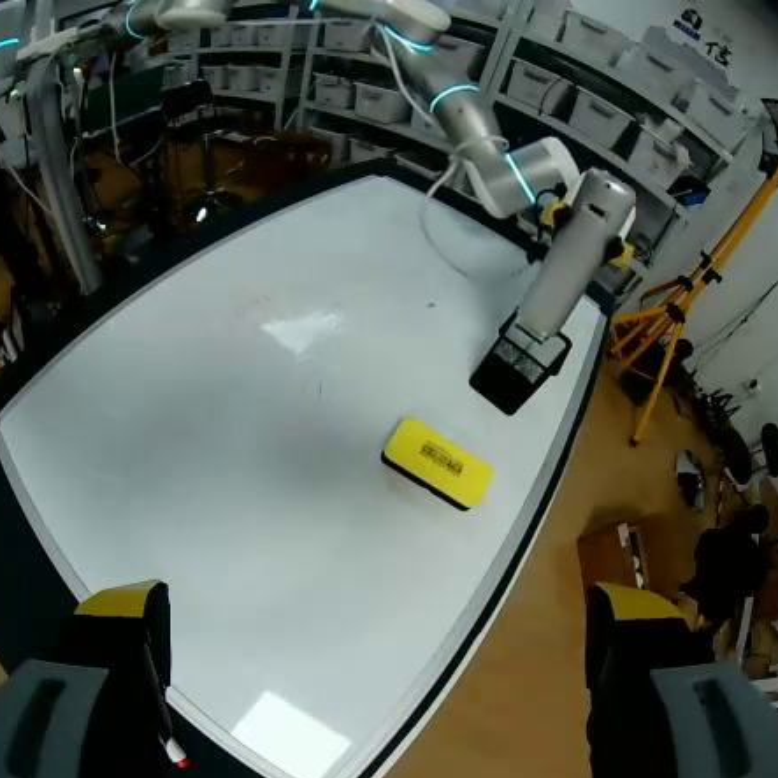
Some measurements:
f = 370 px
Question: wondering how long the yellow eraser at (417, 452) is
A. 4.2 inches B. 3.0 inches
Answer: A

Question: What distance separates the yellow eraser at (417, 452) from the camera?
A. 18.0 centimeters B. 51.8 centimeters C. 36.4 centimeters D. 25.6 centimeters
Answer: C

